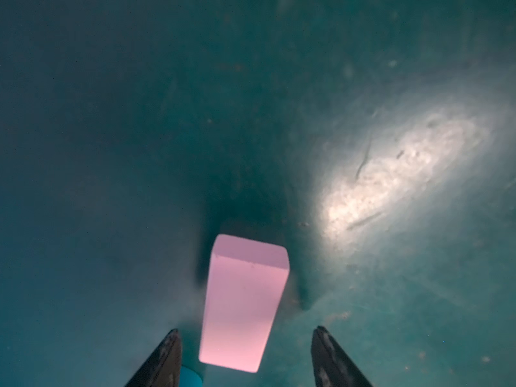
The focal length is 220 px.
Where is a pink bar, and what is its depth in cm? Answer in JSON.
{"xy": [249, 265], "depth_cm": 7.9}
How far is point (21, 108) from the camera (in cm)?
8.0
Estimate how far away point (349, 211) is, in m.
0.085
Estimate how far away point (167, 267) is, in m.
0.104
